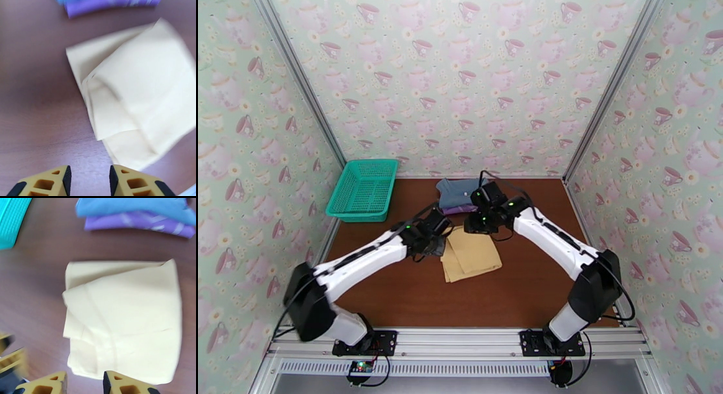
Operator: Which is nearer in depth, the spot at pixel [15, 291] or the spot at pixel [185, 348]? Return JSON.
Robot: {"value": "spot at pixel [185, 348]"}
Operator: Which is nearer in depth, the spot at pixel [41, 330] or the yellow garment @ [124, 320]? Return JSON.
Robot: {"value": "yellow garment @ [124, 320]"}
Operator: Which is nearer in depth, the spot at pixel [57, 322] or the spot at pixel [163, 344]? Return JSON.
Robot: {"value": "spot at pixel [163, 344]"}
Operator: Which is nearer in depth, the spot at pixel [157, 253] or the spot at pixel [6, 268]? Return JSON.
Robot: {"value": "spot at pixel [157, 253]"}
Operator: How far do you reckon the spot at pixel [15, 291] is from the yellow garment @ [124, 320], in inches? Roughly is fine. Return JSON.
Robot: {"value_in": 13}
